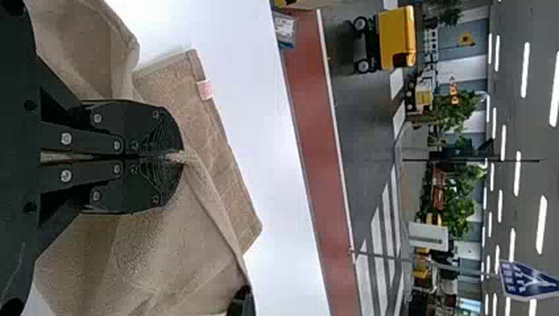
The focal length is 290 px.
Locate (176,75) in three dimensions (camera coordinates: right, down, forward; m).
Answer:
(-0.138, -0.108, 0.378)

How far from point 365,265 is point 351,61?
3.024 metres

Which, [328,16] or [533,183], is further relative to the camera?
[533,183]

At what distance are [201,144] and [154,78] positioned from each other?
105 mm

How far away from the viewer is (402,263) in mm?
7279

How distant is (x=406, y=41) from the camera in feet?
11.662

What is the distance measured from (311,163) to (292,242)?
6.671 feet

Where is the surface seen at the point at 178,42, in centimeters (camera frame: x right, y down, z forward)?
(-13.8, -15.6, 38.8)

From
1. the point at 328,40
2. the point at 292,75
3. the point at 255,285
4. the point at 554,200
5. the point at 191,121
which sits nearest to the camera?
the point at 191,121

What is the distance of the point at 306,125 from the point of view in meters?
2.583

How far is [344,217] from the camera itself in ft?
11.449

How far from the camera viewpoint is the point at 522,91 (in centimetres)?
703.5

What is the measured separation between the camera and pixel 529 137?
21.481 feet

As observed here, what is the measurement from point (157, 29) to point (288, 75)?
2.020m

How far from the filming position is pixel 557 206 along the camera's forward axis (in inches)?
196.56

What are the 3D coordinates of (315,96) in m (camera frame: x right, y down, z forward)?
(0.350, -0.583, 2.770)

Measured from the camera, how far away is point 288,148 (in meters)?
0.636

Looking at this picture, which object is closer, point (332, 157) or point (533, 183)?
point (332, 157)

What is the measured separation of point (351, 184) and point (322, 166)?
1035 mm

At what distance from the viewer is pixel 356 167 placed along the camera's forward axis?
156.24 inches

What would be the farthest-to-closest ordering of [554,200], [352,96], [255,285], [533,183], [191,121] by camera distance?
[533,183] → [554,200] → [352,96] → [255,285] → [191,121]

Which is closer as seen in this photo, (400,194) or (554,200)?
(554,200)

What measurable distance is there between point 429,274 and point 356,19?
7.657 m
